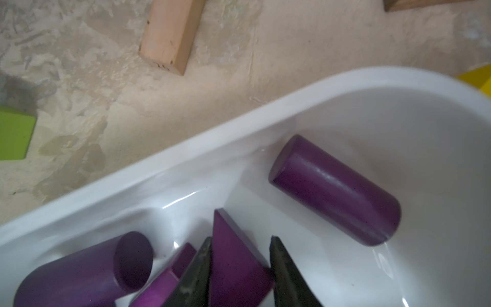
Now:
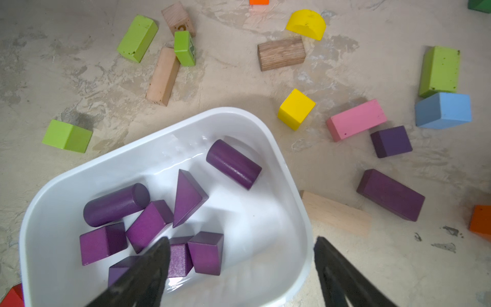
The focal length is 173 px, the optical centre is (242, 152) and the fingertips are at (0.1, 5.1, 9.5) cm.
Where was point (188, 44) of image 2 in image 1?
out of view
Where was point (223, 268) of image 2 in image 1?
out of view
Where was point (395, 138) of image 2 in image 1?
out of view
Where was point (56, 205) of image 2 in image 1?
out of view
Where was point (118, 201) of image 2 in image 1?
[85, 280]
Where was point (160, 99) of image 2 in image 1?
[172, 59]
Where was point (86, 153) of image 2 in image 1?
[28, 160]
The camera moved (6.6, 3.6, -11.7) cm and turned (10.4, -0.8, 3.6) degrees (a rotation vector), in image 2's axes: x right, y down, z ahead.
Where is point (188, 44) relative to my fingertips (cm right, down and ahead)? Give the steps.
In image 1: out of view, so can't triangulate
Estimated depth ≈ 22.9 cm
Right of the camera ≈ -7.3 cm
Down from the camera ≈ -13.4 cm
Offset = (right, down, depth) - fingertips = (-7.3, -13.4, 22.9) - (0.1, 5.1, 9.5) = (-7.4, -18.5, 13.4) cm
Between the fingers? no
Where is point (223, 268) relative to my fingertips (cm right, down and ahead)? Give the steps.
In image 1: out of view, so can't triangulate
Estimated depth ≈ 20.1 cm
Right of the camera ≈ -2.3 cm
Down from the camera ≈ 12.7 cm
Offset = (right, down, depth) - fingertips = (-2.3, 12.7, 20.1) - (0.1, 5.1, 9.5) = (-2.4, 7.6, 10.6) cm
Between the fingers? no
